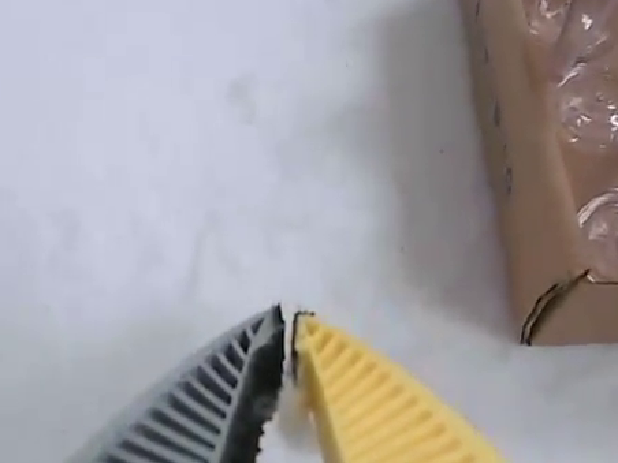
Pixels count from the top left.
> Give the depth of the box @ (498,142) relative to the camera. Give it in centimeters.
Around 18.0 cm.
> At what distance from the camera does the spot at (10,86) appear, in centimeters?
Somewhere near 23.2 cm.
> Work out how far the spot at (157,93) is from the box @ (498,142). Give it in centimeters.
Close to 12.0 cm.
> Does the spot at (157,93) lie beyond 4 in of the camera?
Yes
